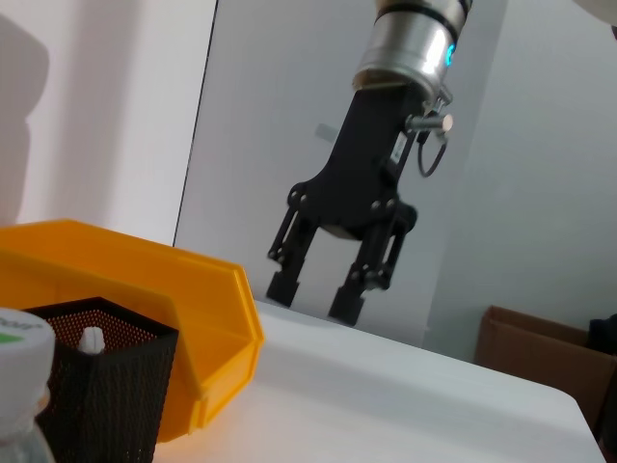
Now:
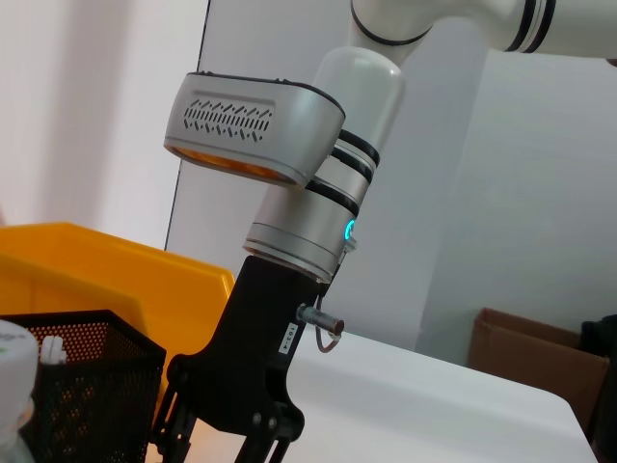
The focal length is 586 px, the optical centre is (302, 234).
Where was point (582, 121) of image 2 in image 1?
[589, 117]
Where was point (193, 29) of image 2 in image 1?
[199, 29]
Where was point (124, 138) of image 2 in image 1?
[132, 138]
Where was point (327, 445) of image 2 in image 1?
[333, 439]
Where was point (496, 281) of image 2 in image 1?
[503, 278]
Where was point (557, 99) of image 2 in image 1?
[564, 96]
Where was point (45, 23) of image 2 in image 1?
[53, 25]
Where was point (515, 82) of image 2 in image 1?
[521, 79]
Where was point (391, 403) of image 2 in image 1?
[397, 399]
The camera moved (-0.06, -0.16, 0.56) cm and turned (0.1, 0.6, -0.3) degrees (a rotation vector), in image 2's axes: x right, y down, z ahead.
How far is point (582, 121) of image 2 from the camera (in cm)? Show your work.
In image 1: (589, 117)
Lens distortion: small
With the camera's turn undone = (589, 117) rotated by (-0.1, -0.6, 0.3) degrees = (582, 120)
Parallax in y = 120 − 121 = -1 px, too small to triangulate
Depth ≈ 257.9 cm
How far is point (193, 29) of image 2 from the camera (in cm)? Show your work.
In image 1: (199, 29)
Lens distortion: small
With the camera's turn undone = (199, 29) rotated by (-0.1, -0.6, 0.3) degrees = (194, 29)
Parallax in x = 194 − 193 = 1 px, too small to triangulate
Depth ≈ 82.1 cm
